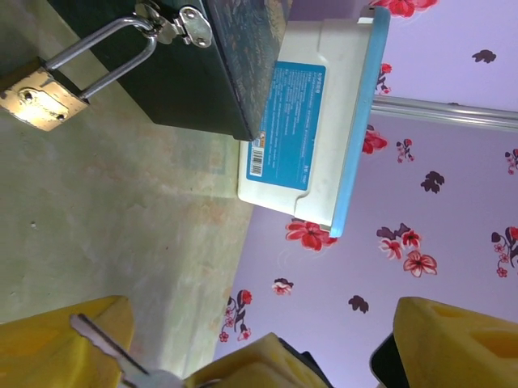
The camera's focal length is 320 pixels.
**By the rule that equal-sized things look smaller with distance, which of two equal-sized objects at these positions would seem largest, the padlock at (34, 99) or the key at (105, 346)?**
The key

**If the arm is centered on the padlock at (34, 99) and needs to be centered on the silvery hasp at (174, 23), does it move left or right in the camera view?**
Right

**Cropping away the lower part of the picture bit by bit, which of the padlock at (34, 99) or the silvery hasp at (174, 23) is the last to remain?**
The silvery hasp

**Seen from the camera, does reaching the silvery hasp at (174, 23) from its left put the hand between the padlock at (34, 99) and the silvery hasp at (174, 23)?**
Yes

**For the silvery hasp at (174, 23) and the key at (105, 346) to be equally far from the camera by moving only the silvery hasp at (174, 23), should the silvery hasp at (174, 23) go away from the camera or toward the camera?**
Toward the camera

